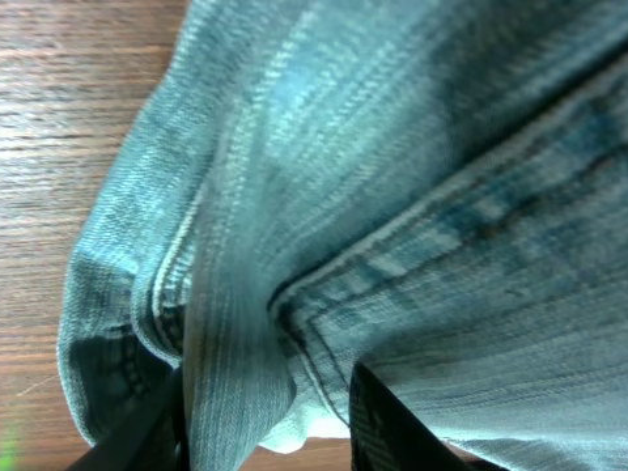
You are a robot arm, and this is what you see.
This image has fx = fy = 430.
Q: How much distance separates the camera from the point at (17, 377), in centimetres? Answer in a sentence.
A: From the lens, the point at (17, 377) is about 12.7 centimetres away.
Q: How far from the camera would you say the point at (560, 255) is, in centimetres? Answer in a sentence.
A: The camera is separated from the point at (560, 255) by 9.4 centimetres.
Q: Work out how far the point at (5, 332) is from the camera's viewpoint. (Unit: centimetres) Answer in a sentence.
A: The range from the camera to the point at (5, 332) is 10.8 centimetres.
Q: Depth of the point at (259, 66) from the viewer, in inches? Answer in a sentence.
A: From the viewpoint of this photo, the point at (259, 66) is 2.6 inches away.
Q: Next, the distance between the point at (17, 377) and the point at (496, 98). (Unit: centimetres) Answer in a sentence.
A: As the crow flies, the point at (17, 377) to the point at (496, 98) is 15.2 centimetres.
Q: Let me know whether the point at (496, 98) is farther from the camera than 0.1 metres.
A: No
